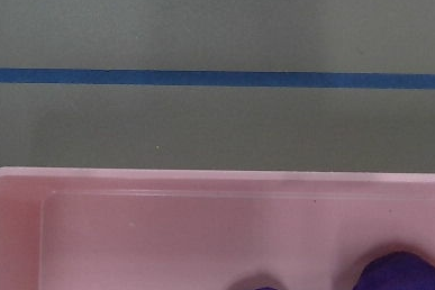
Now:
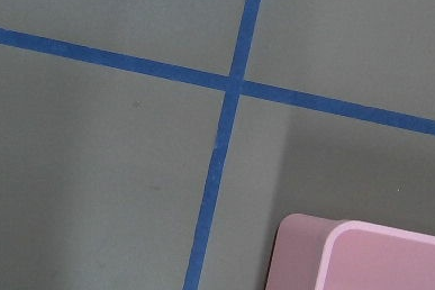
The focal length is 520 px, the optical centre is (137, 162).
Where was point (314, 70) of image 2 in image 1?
[47, 45]
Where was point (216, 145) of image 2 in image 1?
out of view
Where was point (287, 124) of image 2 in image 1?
[31, 102]
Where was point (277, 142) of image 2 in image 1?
[24, 122]
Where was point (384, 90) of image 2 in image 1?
[122, 51]
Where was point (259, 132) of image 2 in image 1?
[4, 115]
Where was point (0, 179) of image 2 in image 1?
out of view
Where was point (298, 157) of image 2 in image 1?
[48, 133]
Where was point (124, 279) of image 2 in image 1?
out of view
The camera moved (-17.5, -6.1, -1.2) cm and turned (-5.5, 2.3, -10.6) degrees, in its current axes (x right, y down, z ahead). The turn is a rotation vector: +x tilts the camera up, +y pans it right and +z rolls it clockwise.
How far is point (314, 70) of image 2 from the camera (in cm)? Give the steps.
In image 1: (47, 45)
Lens distortion: small
With the camera's turn undone = (47, 45) rotated by (5.5, -2.3, 10.6) degrees = (51, -27)
Parallax in x = 51 - 314 = -263 px
Pixels from centre = 51 - 137 = -86 px
Depth = (focal length · move right - pixels from centre · move ahead) / parallax = (520 · (-17.5) - (-86) · (-1.2)) / (-263) = (-9100 - 103.2) / (-263) = -9203.2 / (-263) = 35.0 cm
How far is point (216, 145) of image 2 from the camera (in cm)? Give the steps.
In image 1: out of view, so can't triangulate
Depth ≈ 35.2 cm
